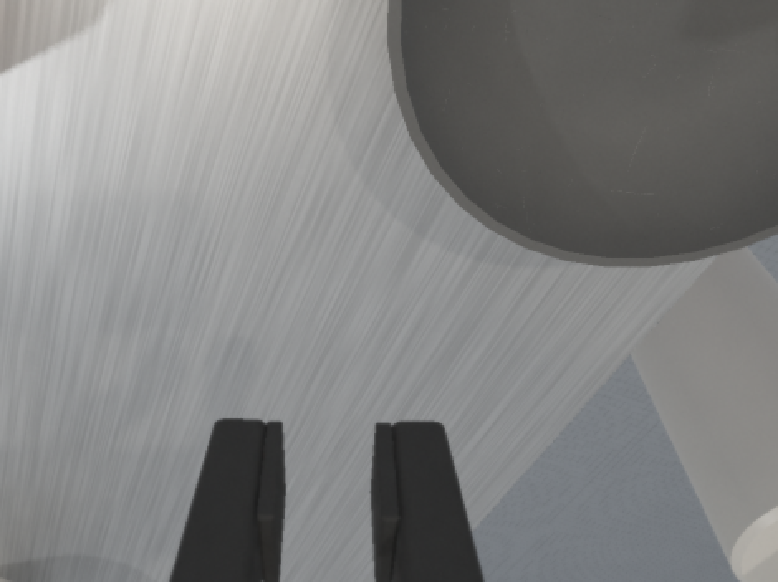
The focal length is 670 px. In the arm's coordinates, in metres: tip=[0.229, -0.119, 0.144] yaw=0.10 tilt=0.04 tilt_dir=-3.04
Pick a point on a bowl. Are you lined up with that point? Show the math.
Bowl: pixel (629, 65)
Where the gripper would land: (346, 138)
Gap right in the picture ~ 0.077 m
Gap up in the picture ~ 0.024 m
Picture right, in the arm's axes = (cos(yaw), sin(yaw)) = (cos(0.10), sin(0.10)) = (0.995, 0.100)
Picture up, in the arm's axes = (-sin(yaw), cos(yaw)) = (-0.100, 0.995)
Move = gap right * picture right + gap up * picture up = 0.077 * (0.995, 0.100) + 0.024 * (-0.100, 0.995) = (0.074, 0.032) m
New position = tip + move = (0.229, -0.119) + (0.074, 0.032) = (0.303, -0.087) m
Distance to move = sqrt(0.074**2 + 0.032**2) = 0.081 m
Lined up (within 0.02 m)? 0.081 >= 0.02, so no
